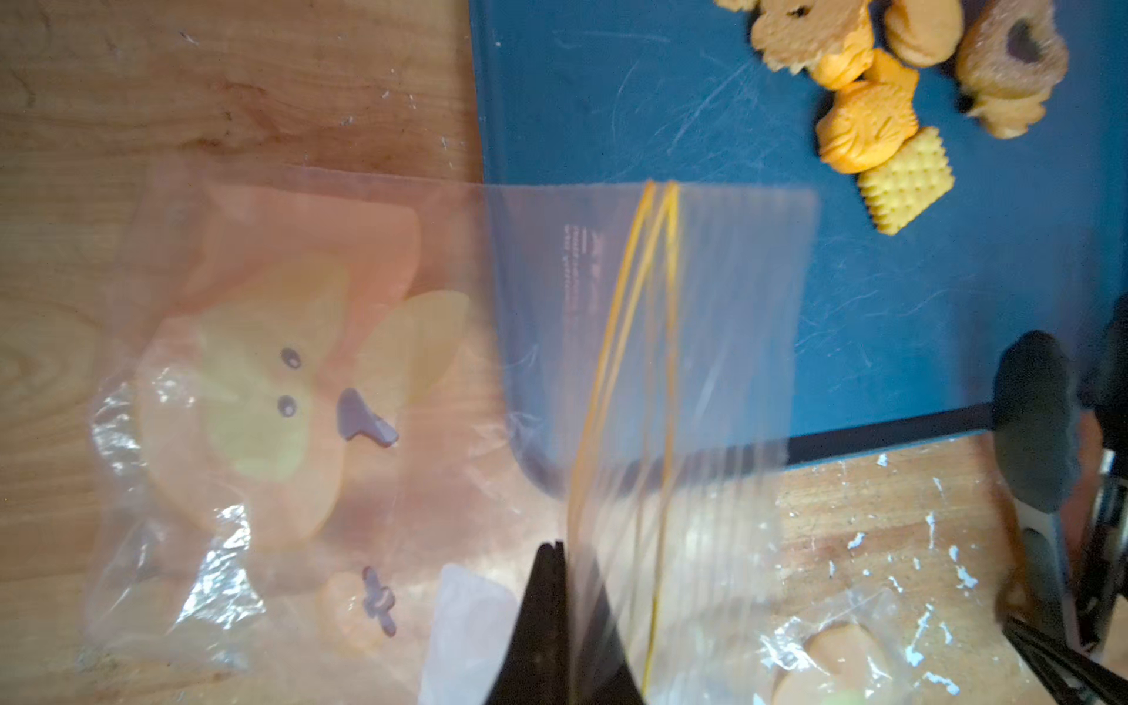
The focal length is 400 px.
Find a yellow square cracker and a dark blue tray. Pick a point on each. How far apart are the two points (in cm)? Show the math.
Yellow square cracker: pixel (902, 187), depth ≈ 19.1 cm
Dark blue tray: pixel (624, 89), depth ≈ 16.9 cm
Offset in the image plane ≈ 14.1 cm
Depth offset = 19.1 - 16.9 = 2.2 cm
Straight-line distance = sqrt(offset in the image plane^2 + depth offset^2) = sqrt(14.1^2 + 2.2^2) = 14.3 cm
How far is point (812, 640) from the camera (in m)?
0.22
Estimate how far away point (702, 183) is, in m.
0.18
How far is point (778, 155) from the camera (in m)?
0.18
